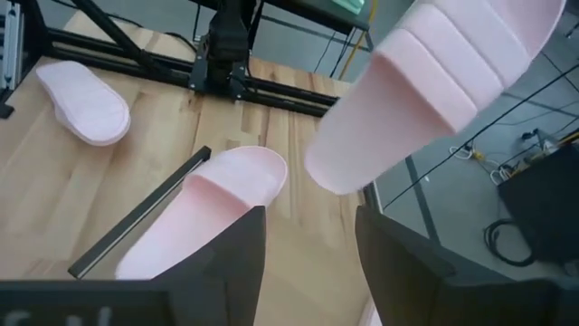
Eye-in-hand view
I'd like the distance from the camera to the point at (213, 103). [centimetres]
That's 68.9 cm.

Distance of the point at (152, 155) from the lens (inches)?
Somewhere near 22.2 in.

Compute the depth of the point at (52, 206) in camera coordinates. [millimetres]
Estimated at 458 mm.

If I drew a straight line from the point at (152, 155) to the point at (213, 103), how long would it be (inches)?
They're about 7.7 in apart.

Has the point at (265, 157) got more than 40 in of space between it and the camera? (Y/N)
N

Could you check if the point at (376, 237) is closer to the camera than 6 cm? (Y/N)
N

